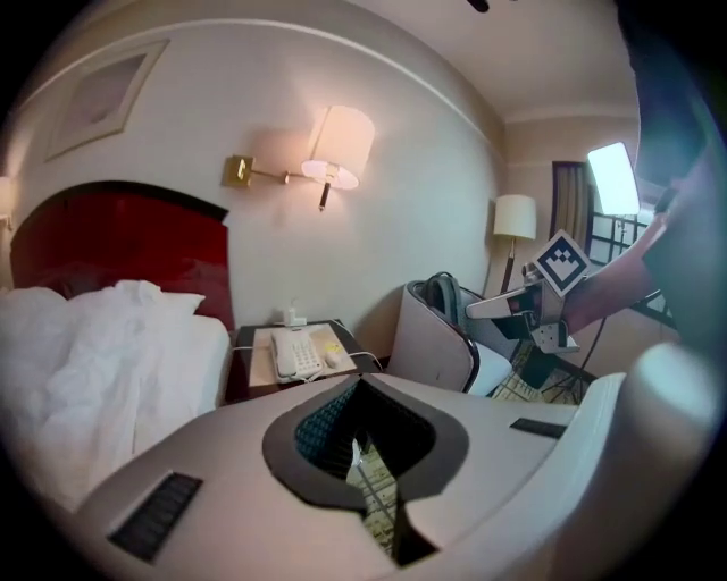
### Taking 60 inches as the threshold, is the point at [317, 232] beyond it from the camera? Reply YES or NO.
NO

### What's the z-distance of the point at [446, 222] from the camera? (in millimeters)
Approx. 1171 millimeters

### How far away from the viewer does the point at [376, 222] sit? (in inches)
Approx. 35.7 inches

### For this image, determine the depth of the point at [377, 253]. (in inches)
Approx. 38.0 inches

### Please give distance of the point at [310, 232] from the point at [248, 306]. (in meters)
Approx. 0.460 meters

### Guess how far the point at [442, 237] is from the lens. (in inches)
Approx. 46.7 inches

